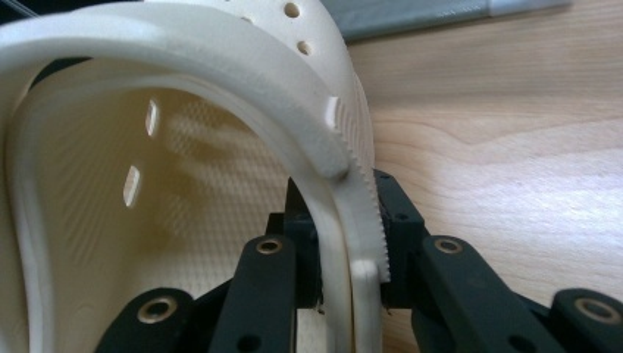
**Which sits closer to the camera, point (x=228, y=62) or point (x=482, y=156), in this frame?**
Point (x=228, y=62), it seems.

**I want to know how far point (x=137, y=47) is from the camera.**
It's 6.2 centimetres away.

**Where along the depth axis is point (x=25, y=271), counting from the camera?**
9.4 centimetres from the camera.

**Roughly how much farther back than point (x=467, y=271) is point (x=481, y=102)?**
by 10.0 centimetres

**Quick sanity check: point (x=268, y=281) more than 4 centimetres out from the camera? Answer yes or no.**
Yes

